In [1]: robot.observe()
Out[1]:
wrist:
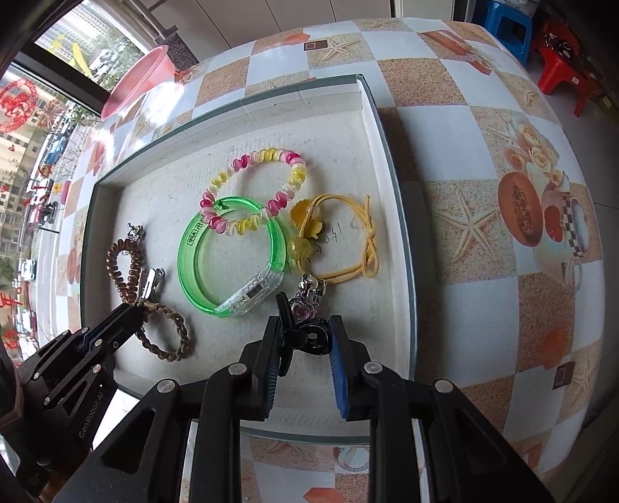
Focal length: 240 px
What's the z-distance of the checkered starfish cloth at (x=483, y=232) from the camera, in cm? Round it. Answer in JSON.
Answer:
{"value_cm": 12}
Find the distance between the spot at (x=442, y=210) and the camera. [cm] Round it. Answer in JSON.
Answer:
{"value_cm": 13}
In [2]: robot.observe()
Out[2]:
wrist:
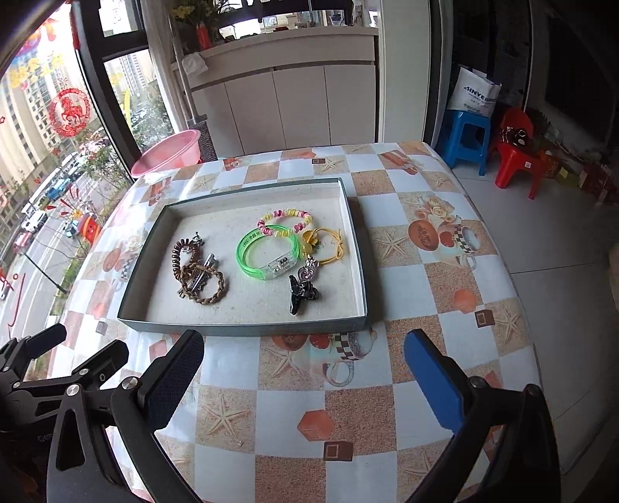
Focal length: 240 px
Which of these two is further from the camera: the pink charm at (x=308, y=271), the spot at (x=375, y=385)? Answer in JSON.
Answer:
{"value": "pink charm at (x=308, y=271)"}
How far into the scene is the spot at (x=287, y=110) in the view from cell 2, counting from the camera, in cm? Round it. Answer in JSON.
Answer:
{"value_cm": 121}
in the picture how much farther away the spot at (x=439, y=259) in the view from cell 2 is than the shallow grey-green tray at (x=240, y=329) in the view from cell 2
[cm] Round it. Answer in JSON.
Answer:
{"value_cm": 4}
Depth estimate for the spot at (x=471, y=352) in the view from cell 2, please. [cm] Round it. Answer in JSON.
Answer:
{"value_cm": 19}
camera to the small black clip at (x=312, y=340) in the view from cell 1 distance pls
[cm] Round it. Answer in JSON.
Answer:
{"value_cm": 12}
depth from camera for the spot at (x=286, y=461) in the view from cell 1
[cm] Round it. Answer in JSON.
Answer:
{"value_cm": 13}
